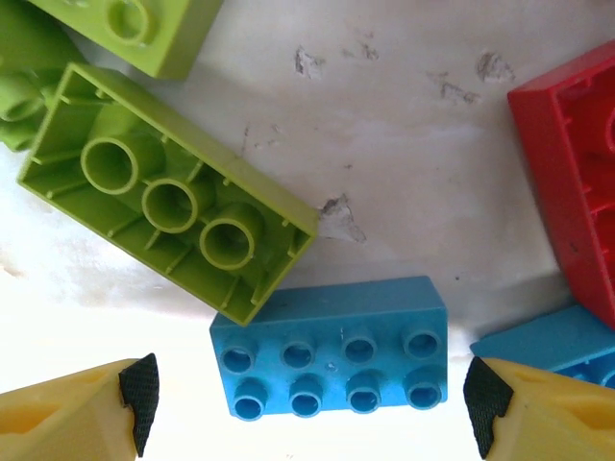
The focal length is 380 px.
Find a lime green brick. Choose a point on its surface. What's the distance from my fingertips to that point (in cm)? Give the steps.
Where the fingertips would meet: at (310, 377), depth ≈ 9.3 cm
Lime green brick: at (116, 158), depth ≈ 9.4 cm
Forward = object depth − fingertip depth = 9.4 − 9.3 = 0.1 cm
Right of the fingertips ≈ -4.8 cm
Down from the fingertips ≈ -5.4 cm
Straight-line distance = √(forward² + right² + down²) = √(0.1² + (-4.8)² + (-5.4)²) = 7.2 cm
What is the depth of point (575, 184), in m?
0.08
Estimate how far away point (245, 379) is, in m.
0.11
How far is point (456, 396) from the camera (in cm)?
12.8
